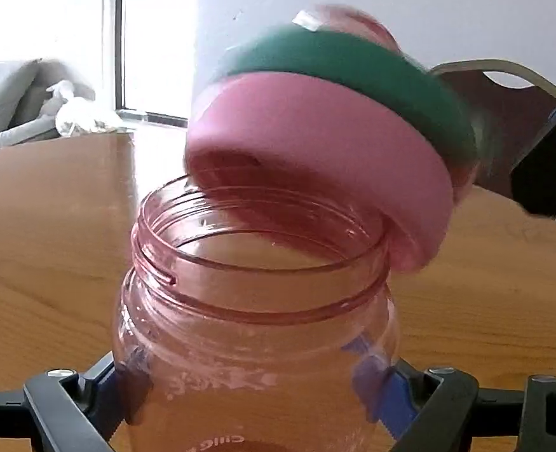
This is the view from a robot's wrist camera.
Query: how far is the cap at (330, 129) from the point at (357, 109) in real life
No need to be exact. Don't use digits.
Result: Eight millimetres
